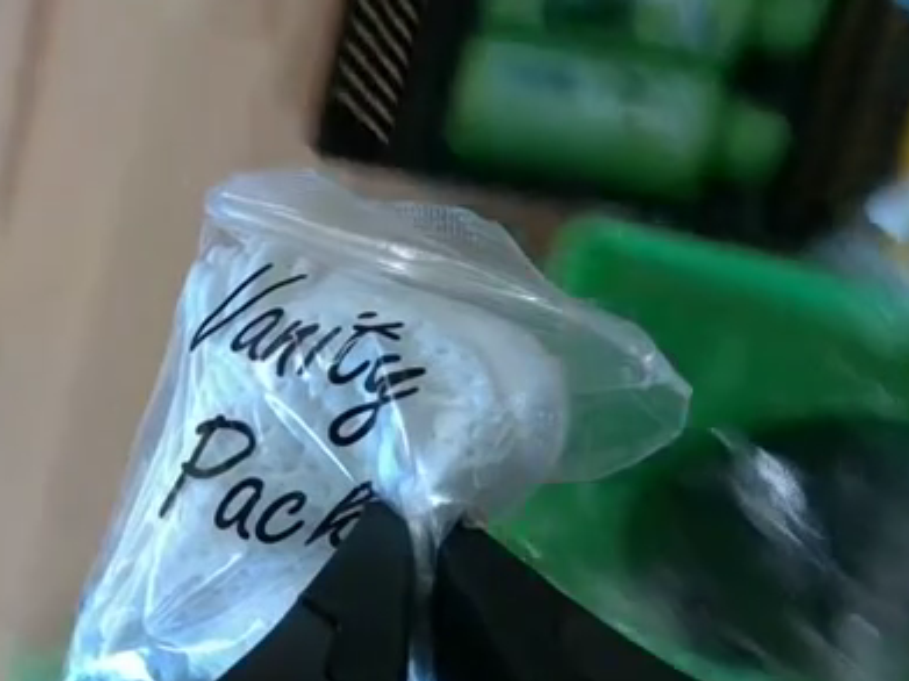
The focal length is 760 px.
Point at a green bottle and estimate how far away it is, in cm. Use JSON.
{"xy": [614, 117], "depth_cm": 22.7}
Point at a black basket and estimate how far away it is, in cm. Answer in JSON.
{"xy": [842, 91], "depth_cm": 21.8}
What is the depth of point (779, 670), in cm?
19.8
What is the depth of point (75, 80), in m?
0.294
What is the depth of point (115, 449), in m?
0.300
